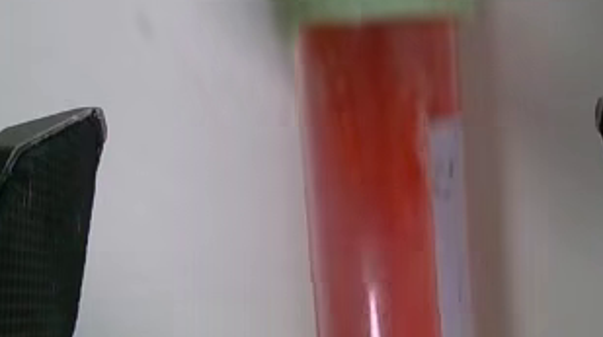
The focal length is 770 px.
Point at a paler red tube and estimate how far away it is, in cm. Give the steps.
Location: (379, 8)
Edges: (309, 198), (463, 195)
Size in the image = √((463 - 309)² + (198 - 195)²) = 154 px
Actual size ≈ 2.6 cm
Depth = focal length · actual size / size in the image = 770 · 2.6 / 154 = 13.0 cm
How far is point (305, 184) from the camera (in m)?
0.14
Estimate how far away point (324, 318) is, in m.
0.13
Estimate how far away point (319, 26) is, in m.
0.13
